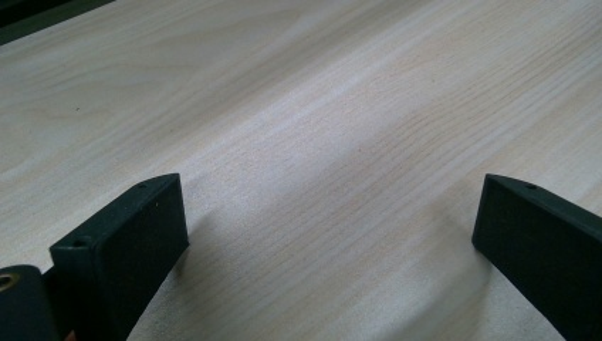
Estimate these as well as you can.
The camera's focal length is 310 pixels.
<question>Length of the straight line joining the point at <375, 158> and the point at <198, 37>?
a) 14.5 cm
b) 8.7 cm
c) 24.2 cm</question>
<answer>a) 14.5 cm</answer>
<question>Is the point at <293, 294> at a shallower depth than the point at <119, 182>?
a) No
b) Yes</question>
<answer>b) Yes</answer>
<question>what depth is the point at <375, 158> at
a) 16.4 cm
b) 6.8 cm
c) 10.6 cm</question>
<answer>a) 16.4 cm</answer>
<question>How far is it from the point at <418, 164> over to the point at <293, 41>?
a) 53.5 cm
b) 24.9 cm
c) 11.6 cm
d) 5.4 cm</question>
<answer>c) 11.6 cm</answer>
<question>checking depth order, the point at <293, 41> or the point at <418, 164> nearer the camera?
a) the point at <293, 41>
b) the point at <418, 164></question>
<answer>b) the point at <418, 164></answer>
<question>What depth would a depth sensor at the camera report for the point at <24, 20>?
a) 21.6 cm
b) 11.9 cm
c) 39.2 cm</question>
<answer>a) 21.6 cm</answer>
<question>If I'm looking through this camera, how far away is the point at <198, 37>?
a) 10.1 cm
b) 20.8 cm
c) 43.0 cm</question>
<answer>b) 20.8 cm</answer>
